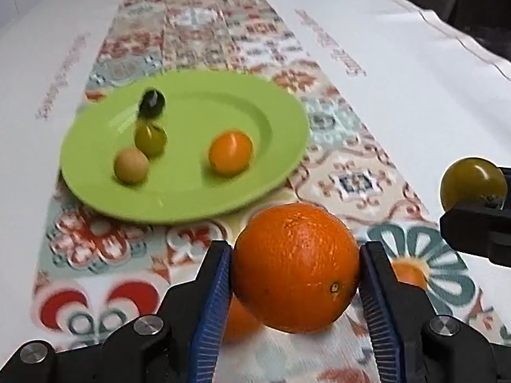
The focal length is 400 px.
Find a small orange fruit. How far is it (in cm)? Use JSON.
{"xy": [230, 151], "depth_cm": 29.9}
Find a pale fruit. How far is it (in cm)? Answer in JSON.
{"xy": [130, 167], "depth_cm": 28.8}
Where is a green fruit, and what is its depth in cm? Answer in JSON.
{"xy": [150, 137], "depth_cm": 31.5}
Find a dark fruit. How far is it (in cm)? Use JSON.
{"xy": [153, 102], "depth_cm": 36.5}
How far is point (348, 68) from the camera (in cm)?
48.8
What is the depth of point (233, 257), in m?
0.115
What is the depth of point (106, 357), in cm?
6.3
